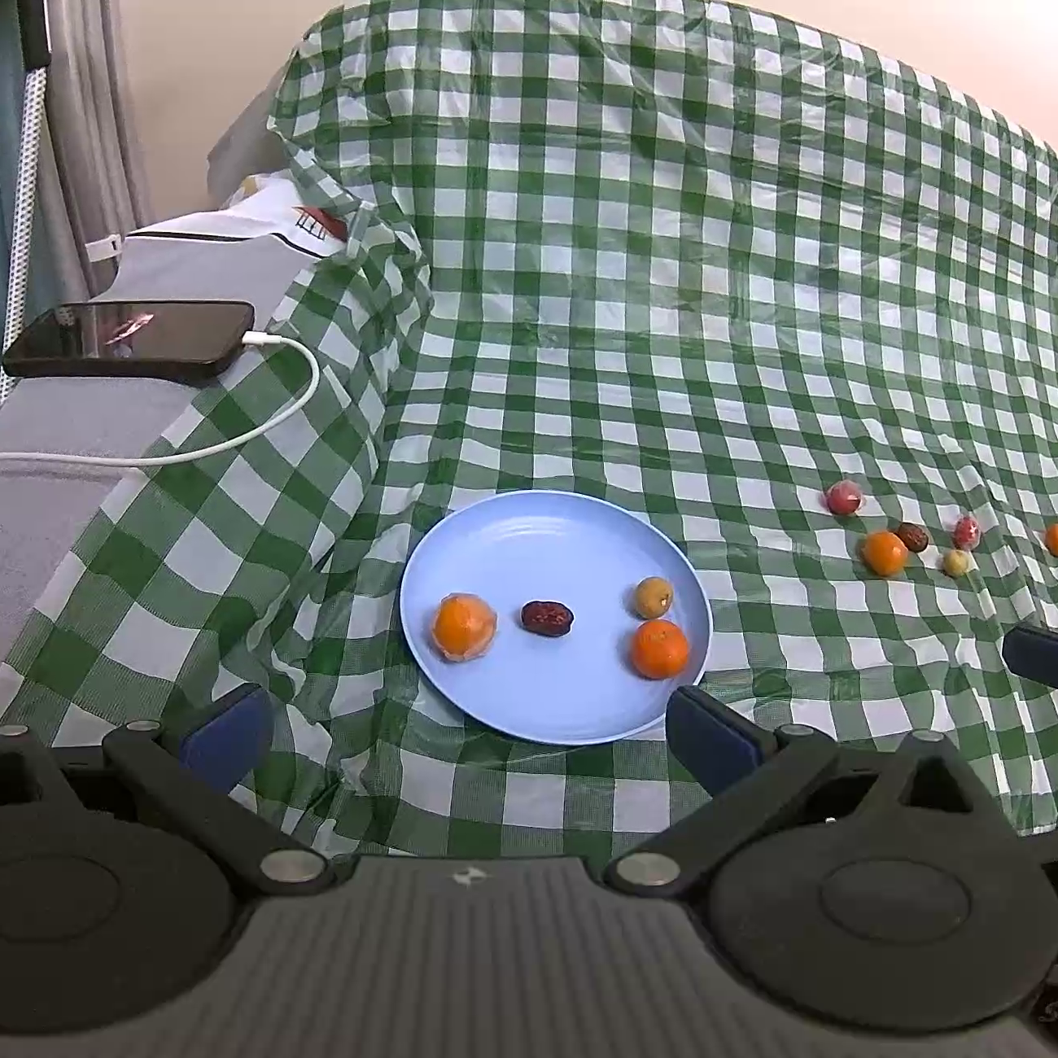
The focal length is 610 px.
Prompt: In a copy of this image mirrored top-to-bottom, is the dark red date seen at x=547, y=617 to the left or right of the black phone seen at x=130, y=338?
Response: Right

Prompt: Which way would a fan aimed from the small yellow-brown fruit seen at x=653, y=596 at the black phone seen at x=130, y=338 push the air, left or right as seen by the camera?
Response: Left

